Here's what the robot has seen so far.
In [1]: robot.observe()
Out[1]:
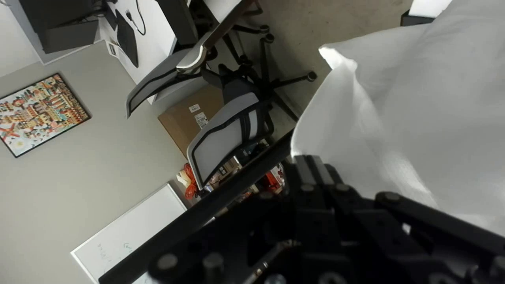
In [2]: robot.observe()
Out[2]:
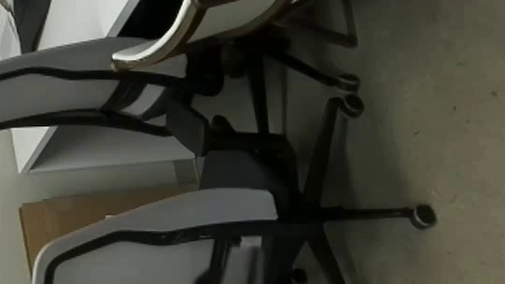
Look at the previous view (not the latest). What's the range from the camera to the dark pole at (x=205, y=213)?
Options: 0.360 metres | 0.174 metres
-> 0.360 metres
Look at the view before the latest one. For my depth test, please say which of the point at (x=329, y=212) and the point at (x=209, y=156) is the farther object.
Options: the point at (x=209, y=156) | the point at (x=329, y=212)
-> the point at (x=209, y=156)
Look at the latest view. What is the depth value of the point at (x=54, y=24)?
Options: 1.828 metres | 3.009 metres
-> 1.828 metres
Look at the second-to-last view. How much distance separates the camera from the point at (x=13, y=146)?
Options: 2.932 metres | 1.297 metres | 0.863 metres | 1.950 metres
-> 1.950 metres
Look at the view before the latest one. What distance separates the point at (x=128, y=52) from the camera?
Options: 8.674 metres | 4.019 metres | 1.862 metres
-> 1.862 metres
